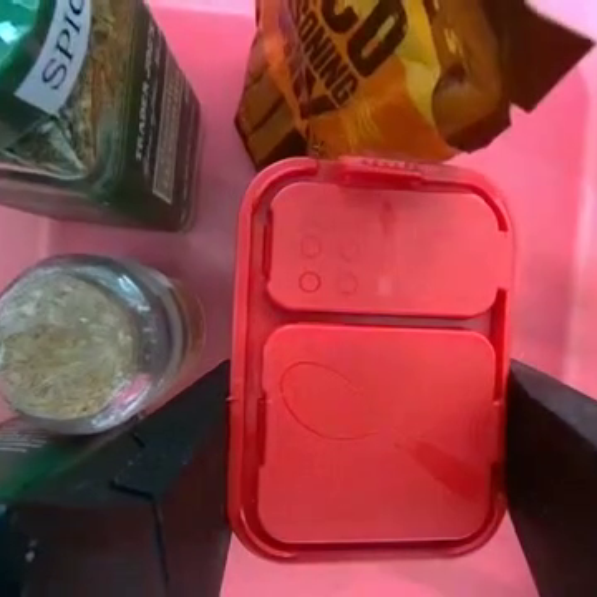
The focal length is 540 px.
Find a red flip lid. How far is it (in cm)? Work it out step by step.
Pixel: (375, 251)
Edges: (363, 555), (378, 161)
Span in the image = √((378 - 363)² + (555 - 161)²) = 394 px
True span ≈ 6.2 cm
Distance = focal length · true span / span in the image = 540 · 6.2 / 394 = 8.5 cm
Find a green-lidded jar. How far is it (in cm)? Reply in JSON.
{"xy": [17, 100], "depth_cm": 7.0}
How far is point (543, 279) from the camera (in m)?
0.17
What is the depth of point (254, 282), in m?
0.09
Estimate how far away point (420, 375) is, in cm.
8.5
